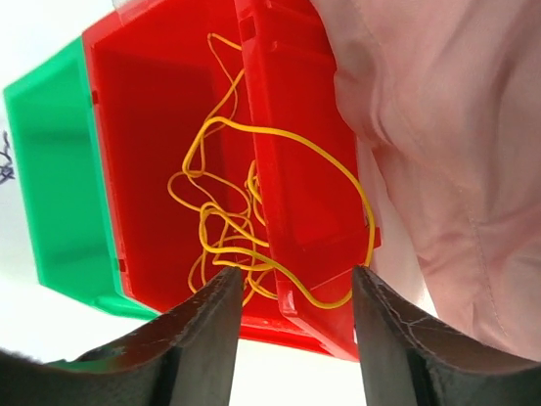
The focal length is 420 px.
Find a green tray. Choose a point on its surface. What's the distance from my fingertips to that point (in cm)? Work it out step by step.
Where the fingertips would meet: pixel (294, 273), depth ≈ 15.0 cm
Green tray: pixel (49, 96), depth ≈ 28.6 cm
Ahead = object depth - fingertip depth = 28.6 - 15.0 = 13.6 cm
Right of the fingertips ≈ -16.8 cm
Down from the fingertips ≈ -10.5 cm
Straight-line distance = sqrt(ahead^2 + right^2 + down^2) = sqrt(13.6^2 + (-16.8)^2 + (-10.5)^2) = 24.0 cm
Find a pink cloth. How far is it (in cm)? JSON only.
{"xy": [527, 96], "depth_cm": 14.3}
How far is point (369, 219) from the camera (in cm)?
20.1
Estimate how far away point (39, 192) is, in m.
0.306
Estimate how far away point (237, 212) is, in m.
0.266
